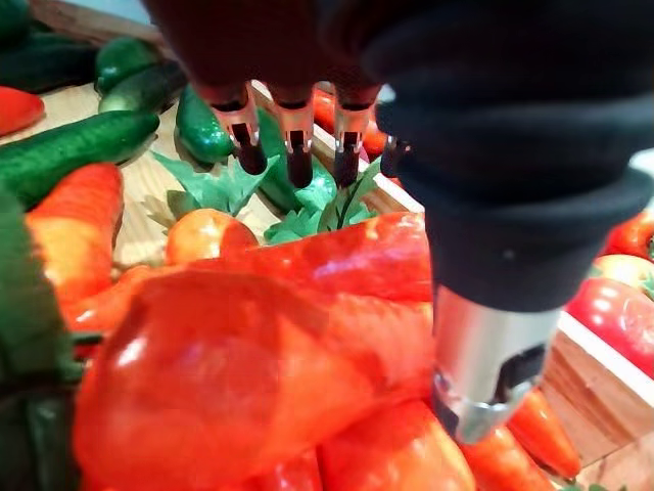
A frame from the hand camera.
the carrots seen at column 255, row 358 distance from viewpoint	7.0 cm.
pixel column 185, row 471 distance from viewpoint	6.1 cm.
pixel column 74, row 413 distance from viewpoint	6.0 cm.
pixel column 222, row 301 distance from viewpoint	7.4 cm.
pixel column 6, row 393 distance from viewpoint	5.5 cm.
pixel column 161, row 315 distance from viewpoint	6.9 cm.
